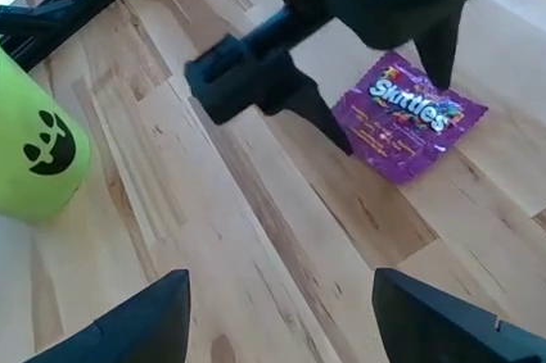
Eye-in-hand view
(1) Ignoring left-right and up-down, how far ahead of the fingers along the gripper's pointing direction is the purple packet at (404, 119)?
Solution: 18.4 centimeters
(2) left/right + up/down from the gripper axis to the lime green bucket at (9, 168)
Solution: left: 20.3 centimeters, then down: 2.5 centimeters
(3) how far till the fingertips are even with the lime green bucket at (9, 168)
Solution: 22.5 centimeters
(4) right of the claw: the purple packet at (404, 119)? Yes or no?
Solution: yes
